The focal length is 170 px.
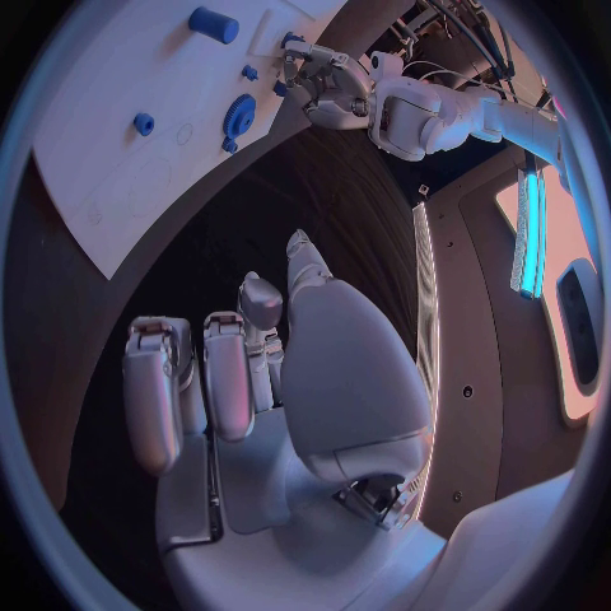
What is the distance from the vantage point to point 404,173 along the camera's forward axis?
2239mm

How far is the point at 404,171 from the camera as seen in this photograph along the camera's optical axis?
7.279 ft

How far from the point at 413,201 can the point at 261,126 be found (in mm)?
3170

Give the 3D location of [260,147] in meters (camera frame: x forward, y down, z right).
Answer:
(0.375, -0.341, -0.109)

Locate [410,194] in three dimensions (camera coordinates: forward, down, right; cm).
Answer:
(236.0, -154.9, 188.5)

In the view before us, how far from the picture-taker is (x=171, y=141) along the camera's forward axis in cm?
11.7

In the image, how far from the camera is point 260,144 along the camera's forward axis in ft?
1.191

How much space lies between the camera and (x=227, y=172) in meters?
0.317

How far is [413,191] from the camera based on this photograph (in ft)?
7.676

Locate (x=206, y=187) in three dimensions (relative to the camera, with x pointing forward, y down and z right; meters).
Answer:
(0.278, -0.188, -0.187)

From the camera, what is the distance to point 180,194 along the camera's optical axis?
0.194 metres

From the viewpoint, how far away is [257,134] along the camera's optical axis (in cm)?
28.8

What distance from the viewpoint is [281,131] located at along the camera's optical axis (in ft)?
1.350
